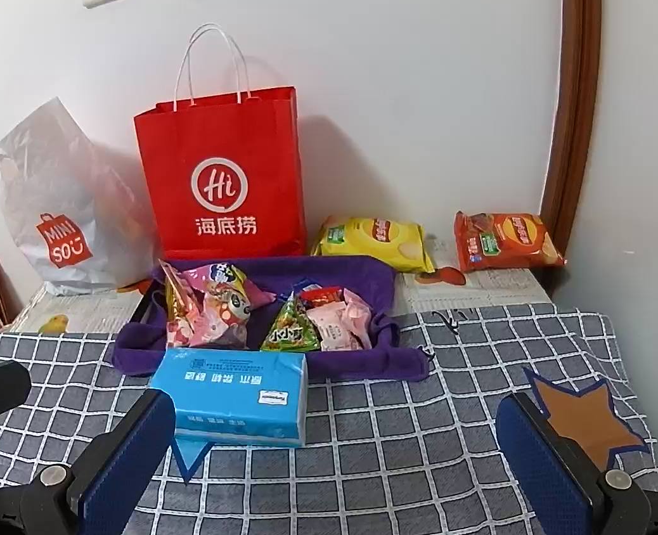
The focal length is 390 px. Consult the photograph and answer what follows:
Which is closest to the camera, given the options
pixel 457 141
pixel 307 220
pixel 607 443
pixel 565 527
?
pixel 565 527

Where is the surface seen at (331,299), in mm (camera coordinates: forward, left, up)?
(501, -3, -41)

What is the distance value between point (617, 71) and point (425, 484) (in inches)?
25.29

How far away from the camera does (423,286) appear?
0.574 m

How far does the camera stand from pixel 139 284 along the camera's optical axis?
59.7 centimetres

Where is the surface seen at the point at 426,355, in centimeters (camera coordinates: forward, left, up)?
(44.7, -11.6, -10.5)

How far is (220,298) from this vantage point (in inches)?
16.99

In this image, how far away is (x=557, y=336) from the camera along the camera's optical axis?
46.5 cm

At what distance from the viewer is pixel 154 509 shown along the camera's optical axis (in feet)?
0.934

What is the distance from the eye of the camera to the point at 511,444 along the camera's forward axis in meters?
0.094

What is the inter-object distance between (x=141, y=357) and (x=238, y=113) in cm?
32.5

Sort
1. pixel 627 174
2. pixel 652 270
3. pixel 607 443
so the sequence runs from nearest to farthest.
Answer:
pixel 607 443 < pixel 652 270 < pixel 627 174

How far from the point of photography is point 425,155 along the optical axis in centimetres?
63.5

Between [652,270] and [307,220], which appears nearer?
[652,270]

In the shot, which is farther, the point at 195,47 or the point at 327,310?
the point at 195,47

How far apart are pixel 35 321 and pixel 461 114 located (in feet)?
2.602

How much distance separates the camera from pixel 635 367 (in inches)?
17.39

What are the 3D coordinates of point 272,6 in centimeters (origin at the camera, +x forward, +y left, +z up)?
(50.1, 8.8, 40.4)

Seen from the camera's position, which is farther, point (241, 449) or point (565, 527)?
point (241, 449)

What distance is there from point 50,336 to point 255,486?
38.2 cm

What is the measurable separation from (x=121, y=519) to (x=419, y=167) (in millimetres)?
656

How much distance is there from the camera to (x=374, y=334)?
1.485 ft

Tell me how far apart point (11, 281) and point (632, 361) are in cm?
130.5
